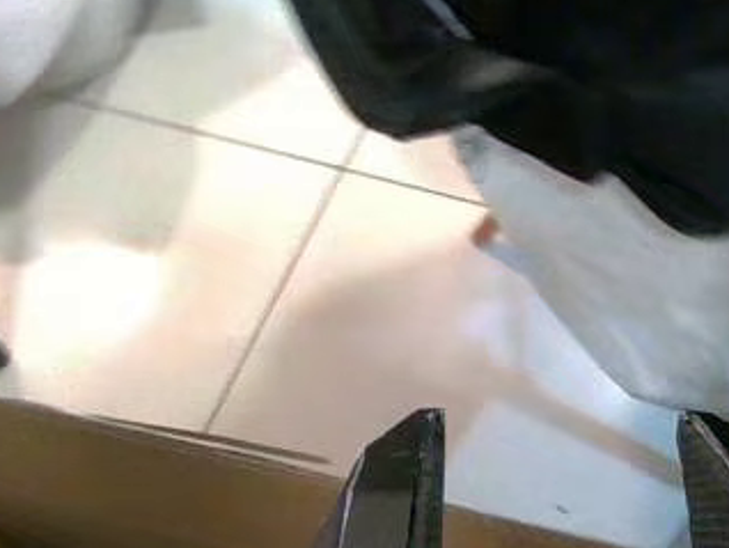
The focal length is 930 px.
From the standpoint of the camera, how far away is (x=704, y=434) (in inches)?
3.86

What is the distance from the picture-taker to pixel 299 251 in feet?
3.203

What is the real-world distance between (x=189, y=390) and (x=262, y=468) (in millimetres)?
524

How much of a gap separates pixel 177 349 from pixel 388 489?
84.8 centimetres

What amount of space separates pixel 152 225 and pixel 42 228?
0.360ft

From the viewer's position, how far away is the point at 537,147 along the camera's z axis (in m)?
0.461

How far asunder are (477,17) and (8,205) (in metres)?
0.716

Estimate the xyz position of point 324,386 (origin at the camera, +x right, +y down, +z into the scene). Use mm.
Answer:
(-36, 106, 886)

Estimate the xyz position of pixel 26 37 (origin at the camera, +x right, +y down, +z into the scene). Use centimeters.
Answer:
(-34.5, -24.3, 102.9)

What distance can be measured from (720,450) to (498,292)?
0.841 meters

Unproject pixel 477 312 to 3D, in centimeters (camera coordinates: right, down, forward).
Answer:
(11.3, 3.9, 91.8)

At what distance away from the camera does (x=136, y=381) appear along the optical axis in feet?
2.951

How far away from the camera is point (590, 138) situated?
1.409ft

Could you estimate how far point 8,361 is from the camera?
0.916m

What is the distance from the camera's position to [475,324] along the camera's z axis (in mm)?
909

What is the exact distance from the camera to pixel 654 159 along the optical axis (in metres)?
0.420

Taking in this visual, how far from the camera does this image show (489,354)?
35.00 inches

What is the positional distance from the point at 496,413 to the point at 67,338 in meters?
0.415
